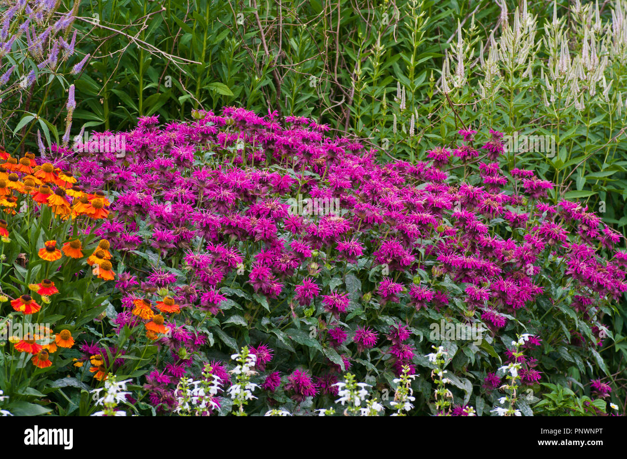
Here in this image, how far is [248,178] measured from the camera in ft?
9.42

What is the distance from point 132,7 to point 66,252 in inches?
110

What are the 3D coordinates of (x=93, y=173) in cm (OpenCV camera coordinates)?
(-115, -29, 321)

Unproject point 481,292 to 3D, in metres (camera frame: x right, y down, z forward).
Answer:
(0.80, 0.30, 2.93)

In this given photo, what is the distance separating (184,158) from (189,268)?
0.76m

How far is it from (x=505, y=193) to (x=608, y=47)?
2.33 m

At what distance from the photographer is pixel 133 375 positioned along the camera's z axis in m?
2.25

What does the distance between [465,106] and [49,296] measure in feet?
10.8

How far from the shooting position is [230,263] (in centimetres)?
258

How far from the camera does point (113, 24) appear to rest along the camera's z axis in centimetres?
412

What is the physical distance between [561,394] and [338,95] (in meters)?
3.33

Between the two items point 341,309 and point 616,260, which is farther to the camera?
point 616,260

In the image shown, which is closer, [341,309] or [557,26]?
[341,309]

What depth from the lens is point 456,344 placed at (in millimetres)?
2938

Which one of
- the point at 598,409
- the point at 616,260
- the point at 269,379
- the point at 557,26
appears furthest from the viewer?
the point at 557,26

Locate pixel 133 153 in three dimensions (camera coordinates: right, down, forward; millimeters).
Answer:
(-998, -419, 3400)

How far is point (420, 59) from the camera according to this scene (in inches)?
207

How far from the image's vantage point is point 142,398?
2.35 metres

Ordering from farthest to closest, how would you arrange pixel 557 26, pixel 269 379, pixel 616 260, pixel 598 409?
pixel 557 26 → pixel 616 260 → pixel 598 409 → pixel 269 379

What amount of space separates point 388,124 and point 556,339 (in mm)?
2395

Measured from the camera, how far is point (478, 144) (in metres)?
4.35

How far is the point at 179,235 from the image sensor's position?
2646 millimetres
